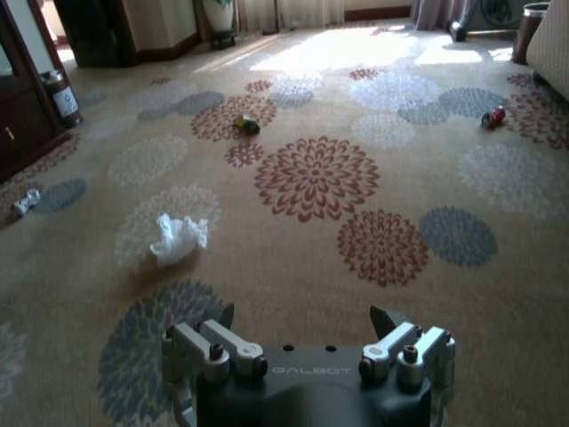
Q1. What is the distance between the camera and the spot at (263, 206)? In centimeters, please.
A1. 123.8

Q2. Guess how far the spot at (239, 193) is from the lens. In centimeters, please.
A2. 132.5

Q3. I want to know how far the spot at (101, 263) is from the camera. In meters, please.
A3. 1.104

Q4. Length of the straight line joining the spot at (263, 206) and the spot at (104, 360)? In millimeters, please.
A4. 683

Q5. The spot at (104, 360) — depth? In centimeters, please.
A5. 82.9

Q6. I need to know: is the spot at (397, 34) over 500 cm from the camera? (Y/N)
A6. N.

